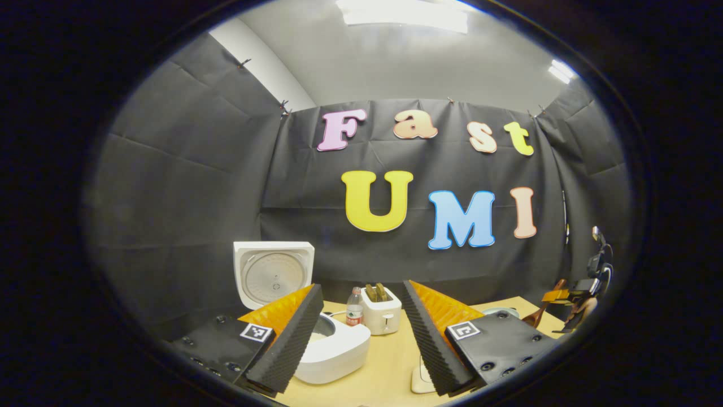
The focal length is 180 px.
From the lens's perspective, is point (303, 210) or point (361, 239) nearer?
point (361, 239)

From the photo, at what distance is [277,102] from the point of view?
1105 mm

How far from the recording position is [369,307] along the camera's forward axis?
558 millimetres

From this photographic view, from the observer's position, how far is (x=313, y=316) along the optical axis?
113 mm

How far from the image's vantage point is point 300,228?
0.932 metres

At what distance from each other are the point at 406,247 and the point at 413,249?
34mm

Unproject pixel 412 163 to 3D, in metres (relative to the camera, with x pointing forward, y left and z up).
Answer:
(0.873, -0.254, 0.248)

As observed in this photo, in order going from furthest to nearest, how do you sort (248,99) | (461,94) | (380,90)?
1. (380,90)
2. (461,94)
3. (248,99)

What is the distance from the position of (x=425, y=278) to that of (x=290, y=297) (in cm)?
78.0

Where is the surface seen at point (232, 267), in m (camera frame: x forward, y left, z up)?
(0.729, 0.690, -0.373)

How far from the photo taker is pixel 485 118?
82.5 centimetres

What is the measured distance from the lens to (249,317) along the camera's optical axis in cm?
7.5

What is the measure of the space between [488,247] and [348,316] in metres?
0.733

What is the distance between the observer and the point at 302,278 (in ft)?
1.762

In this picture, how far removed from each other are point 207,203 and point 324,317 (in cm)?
74.9

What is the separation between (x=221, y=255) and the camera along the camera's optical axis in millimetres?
673

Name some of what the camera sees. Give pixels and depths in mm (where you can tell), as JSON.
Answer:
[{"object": "wooden table", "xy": [389, 361]}, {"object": "toaster", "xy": [381, 314], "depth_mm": 537}, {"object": "bottle", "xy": [355, 308], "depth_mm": 601}, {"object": "open rice cooker", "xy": [317, 333], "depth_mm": 480}]
